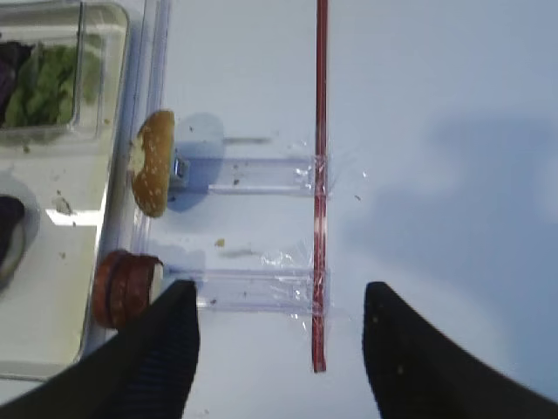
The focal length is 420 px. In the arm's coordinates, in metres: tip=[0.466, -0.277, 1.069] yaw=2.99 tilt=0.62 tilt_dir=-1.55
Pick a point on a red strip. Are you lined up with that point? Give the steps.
Red strip: at (318, 358)
Going straight down, the gripper lands at: (314, 301)
Error right in the picture ≈ 0.003 m
Error up in the picture ≈ -0.046 m
Picture right, in the arm's axes = (cos(yaw), sin(yaw)) = (cos(2.99), sin(2.99)) = (-0.989, 0.151)
Picture up, in the arm's axes = (-sin(yaw), cos(yaw)) = (-0.151, -0.989)
Move = error right * picture right + error up * picture up = 0.003 * (-0.989, 0.151) + (-0.046) * (-0.151, -0.989) = (0.004, 0.046) m
New position = tip + move = (0.466, -0.277) + (0.004, 0.046) = (0.470, -0.231) m
Length of the move = sqrt(0.004^2 + 0.046^2) = 0.046 m
Lined up (within 0.02 m)? 0.046 >= 0.02, so no
